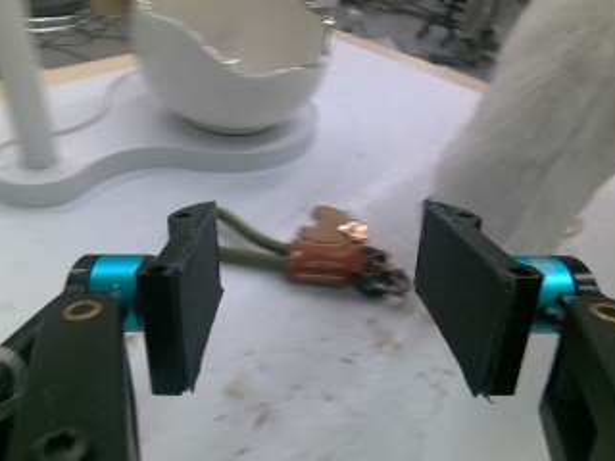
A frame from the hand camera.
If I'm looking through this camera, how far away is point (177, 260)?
7.9 cm
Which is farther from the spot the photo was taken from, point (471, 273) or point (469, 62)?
point (469, 62)
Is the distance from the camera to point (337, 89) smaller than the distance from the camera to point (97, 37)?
yep
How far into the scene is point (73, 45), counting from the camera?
193.1 cm
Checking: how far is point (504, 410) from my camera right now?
18.9 cm
